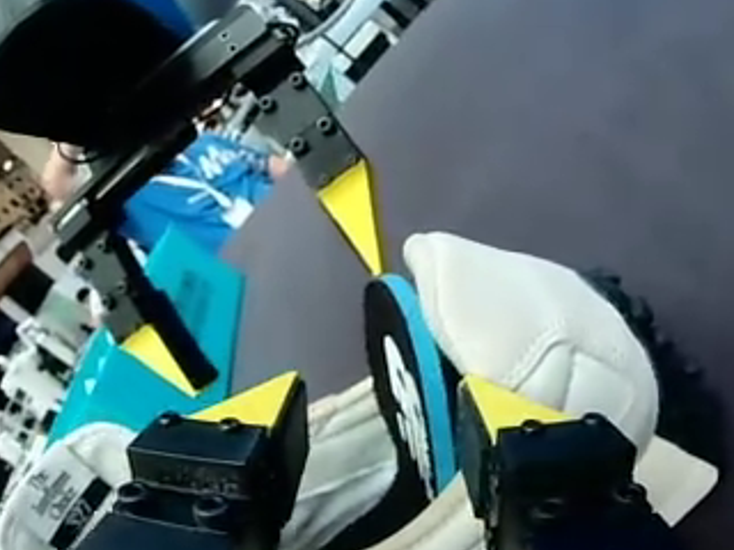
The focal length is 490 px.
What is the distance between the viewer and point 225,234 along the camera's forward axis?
53.53 inches

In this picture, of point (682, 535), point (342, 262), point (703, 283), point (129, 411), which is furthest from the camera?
point (342, 262)

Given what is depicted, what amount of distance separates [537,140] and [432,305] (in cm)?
25.2

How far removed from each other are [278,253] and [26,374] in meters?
5.173

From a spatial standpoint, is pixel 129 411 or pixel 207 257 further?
pixel 207 257

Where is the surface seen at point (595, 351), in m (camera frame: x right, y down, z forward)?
(0.058, 0.022, 0.115)

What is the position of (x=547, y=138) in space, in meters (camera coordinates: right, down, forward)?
(0.127, -0.093, 0.314)

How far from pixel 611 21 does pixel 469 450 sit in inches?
14.32

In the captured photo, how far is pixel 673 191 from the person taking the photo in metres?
0.203

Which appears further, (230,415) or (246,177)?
(246,177)

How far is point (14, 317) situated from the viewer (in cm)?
519.7

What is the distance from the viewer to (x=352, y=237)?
0.165 metres

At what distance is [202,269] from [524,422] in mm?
638

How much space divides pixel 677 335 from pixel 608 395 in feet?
0.272

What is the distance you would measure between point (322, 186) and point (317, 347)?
27.2 cm

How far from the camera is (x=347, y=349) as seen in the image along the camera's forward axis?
375 millimetres

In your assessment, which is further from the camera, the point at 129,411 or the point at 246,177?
the point at 246,177

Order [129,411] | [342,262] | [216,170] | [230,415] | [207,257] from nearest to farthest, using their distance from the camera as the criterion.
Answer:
[230,415] < [129,411] < [342,262] < [207,257] < [216,170]

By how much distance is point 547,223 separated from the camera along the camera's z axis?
0.889 feet

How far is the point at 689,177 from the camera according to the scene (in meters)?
0.197

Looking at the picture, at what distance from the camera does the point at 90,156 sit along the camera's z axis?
181 mm

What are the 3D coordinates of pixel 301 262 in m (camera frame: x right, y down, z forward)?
(-0.077, -0.014, 0.570)

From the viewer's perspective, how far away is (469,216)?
13.54 inches
